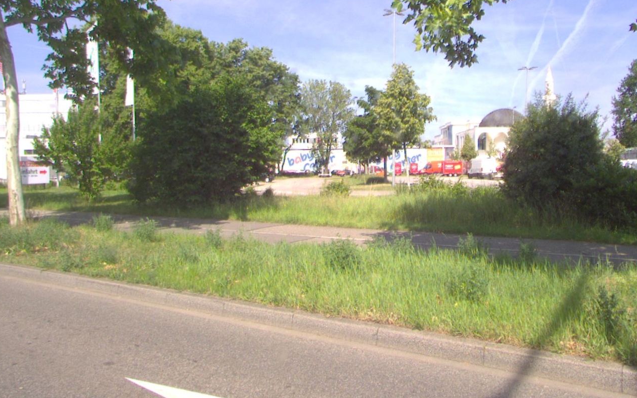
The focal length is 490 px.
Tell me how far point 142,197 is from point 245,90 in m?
6.30

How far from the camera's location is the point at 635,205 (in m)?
10.9

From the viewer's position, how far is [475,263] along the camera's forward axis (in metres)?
6.68

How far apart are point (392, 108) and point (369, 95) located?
17.5 m

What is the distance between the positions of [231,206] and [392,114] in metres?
8.39

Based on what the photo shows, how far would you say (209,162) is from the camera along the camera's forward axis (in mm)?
19778

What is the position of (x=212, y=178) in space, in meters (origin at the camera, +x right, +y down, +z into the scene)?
(-3.94, -0.77, 18.86)

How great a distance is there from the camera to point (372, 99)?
39499 millimetres

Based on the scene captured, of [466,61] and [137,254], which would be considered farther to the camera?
[137,254]

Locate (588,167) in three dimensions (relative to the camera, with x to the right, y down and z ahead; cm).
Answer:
(660, -73, 1156)

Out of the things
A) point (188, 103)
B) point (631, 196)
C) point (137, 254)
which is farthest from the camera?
point (188, 103)

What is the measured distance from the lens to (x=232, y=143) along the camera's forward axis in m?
19.5

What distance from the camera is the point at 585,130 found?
12.4 meters

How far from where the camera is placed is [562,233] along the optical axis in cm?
1108

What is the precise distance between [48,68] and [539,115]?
15.1 meters

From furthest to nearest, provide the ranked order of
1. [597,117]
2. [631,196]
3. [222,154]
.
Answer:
1. [222,154]
2. [597,117]
3. [631,196]

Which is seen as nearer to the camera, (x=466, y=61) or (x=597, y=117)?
(x=466, y=61)

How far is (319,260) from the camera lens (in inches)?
291

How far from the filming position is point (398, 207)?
1466 centimetres

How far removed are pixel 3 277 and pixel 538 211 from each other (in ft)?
37.6

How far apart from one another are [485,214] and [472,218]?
53cm

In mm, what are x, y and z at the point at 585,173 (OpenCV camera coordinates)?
(6901, -624, 12236)

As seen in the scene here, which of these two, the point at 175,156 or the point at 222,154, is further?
the point at 222,154
